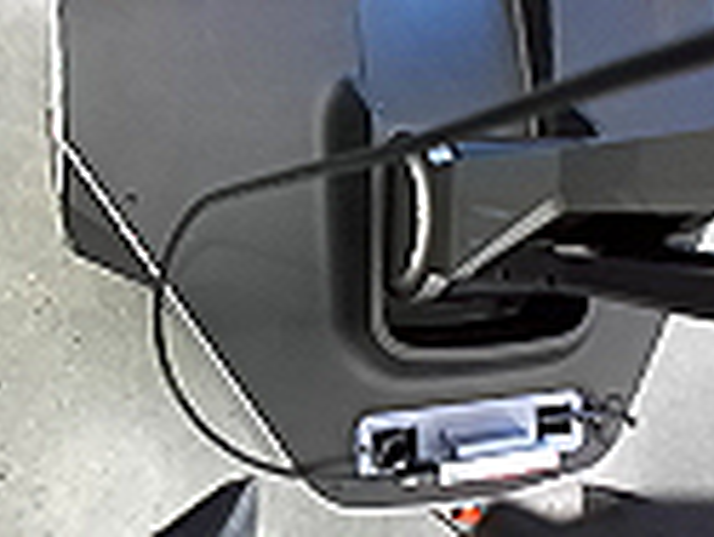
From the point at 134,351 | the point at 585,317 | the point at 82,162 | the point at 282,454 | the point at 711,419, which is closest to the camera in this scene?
the point at 82,162

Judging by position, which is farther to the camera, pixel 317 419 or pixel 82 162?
pixel 317 419

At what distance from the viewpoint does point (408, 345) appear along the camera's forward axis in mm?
414

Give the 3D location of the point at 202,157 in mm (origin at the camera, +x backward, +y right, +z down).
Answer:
(-363, -110, -79)

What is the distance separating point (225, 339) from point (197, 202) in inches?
3.91

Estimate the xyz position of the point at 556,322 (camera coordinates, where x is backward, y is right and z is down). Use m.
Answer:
(-0.487, 0.183, 0.050)

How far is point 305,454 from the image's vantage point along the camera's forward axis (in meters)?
0.411

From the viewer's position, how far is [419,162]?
331mm

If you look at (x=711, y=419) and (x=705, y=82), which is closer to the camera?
(x=705, y=82)

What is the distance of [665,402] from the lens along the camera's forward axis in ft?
3.336

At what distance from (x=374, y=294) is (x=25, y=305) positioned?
485 mm

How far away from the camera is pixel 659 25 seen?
1.713 ft

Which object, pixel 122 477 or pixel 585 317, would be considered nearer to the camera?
pixel 585 317

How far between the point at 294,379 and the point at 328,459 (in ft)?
0.247

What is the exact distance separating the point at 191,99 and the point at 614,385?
0.464 meters

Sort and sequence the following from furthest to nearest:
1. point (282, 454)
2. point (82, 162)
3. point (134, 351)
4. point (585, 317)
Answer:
1. point (134, 351)
2. point (585, 317)
3. point (282, 454)
4. point (82, 162)

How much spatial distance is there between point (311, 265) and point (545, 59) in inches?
11.83

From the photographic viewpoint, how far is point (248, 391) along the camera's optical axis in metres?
0.376

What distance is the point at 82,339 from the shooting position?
0.638 metres

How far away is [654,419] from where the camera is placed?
1000 millimetres

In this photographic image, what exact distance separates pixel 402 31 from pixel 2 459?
2.260 feet

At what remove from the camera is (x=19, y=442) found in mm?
640

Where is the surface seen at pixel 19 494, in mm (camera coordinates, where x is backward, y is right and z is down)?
(-629, -423, 284)
